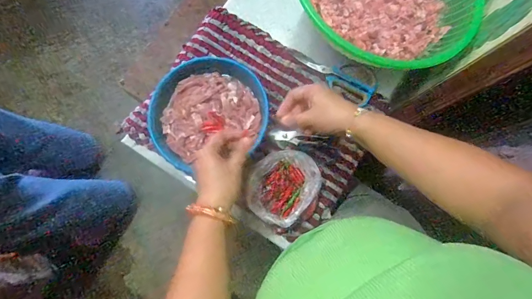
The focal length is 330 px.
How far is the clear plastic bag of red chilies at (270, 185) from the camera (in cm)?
61.9
